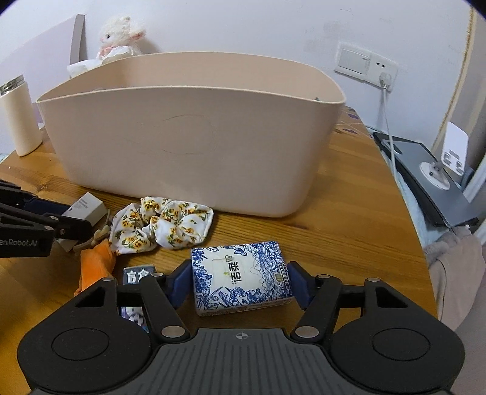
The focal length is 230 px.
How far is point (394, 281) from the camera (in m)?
0.174
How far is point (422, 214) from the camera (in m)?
0.363
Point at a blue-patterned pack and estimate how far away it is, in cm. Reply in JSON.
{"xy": [240, 278], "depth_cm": 13.0}
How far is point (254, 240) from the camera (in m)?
0.195
